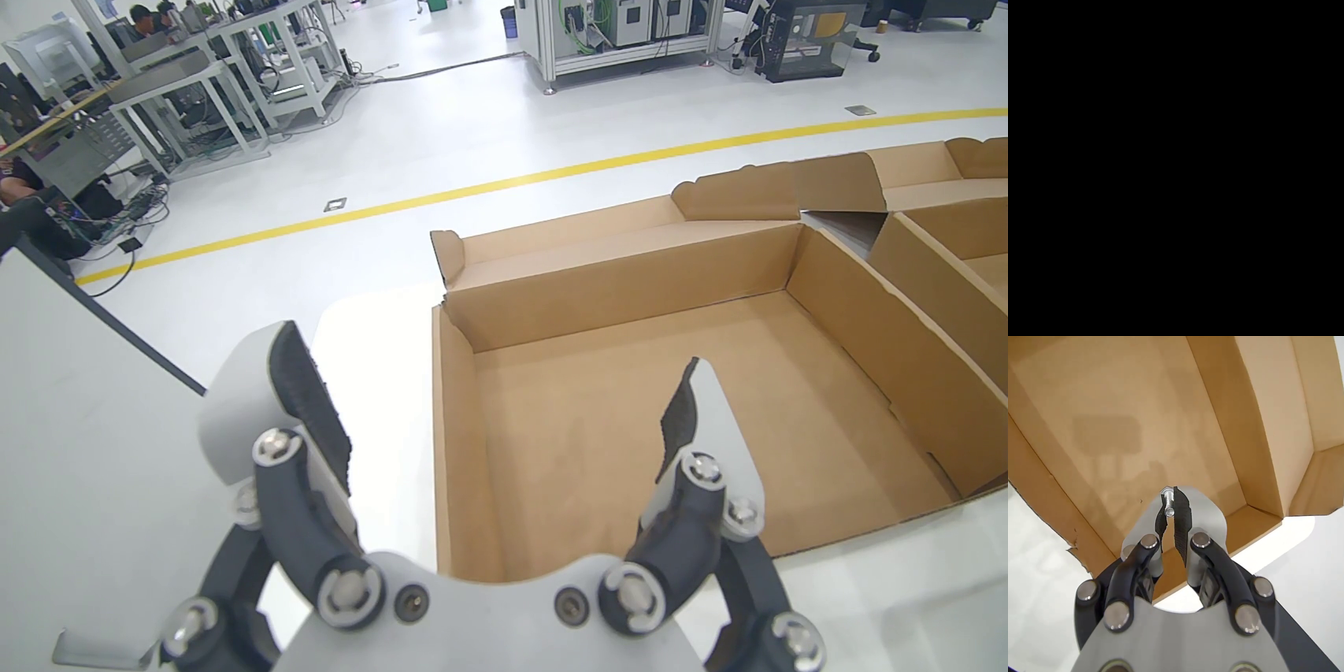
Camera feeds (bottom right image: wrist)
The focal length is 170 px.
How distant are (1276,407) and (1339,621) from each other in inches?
125.60

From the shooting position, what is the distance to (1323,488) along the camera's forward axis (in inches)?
8.74

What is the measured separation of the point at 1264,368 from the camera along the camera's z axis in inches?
6.64

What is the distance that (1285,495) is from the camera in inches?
8.01

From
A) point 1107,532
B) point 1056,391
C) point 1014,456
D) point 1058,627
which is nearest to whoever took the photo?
point 1014,456

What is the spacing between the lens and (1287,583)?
149.9 centimetres

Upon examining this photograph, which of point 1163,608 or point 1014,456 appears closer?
point 1014,456

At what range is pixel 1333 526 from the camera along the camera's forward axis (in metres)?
1.417

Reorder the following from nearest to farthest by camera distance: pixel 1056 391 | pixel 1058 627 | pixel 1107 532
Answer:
pixel 1056 391 < pixel 1107 532 < pixel 1058 627

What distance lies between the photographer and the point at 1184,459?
222 mm

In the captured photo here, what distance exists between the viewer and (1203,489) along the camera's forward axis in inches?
9.47

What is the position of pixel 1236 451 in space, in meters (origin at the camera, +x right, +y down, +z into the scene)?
(0.076, -0.067, 0.217)

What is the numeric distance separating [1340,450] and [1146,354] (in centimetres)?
35.2

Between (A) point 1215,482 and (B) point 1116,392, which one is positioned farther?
(A) point 1215,482

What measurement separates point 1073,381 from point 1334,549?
2.187 meters

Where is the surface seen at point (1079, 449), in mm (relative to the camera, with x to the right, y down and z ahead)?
(-108, -59, 193)

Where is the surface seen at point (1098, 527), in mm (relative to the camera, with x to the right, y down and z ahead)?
(-99, 30, 223)

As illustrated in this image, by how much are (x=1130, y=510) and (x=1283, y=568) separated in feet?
5.384

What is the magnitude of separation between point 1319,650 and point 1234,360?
2.996 feet

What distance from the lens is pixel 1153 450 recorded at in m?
0.211

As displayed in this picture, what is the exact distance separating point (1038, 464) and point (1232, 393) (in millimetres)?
214

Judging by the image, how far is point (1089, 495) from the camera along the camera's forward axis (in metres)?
0.210
